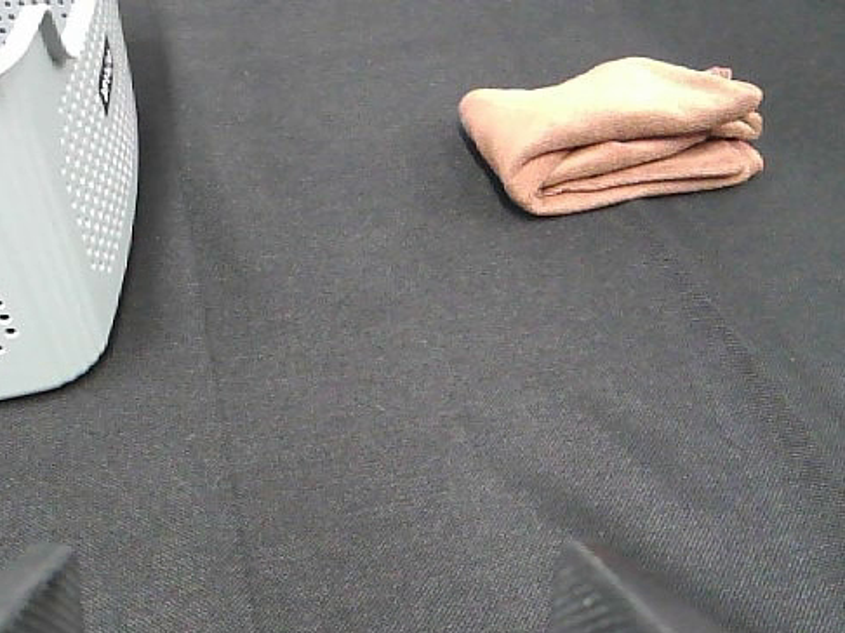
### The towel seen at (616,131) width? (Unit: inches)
3.6

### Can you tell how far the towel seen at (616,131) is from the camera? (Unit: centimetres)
51.9

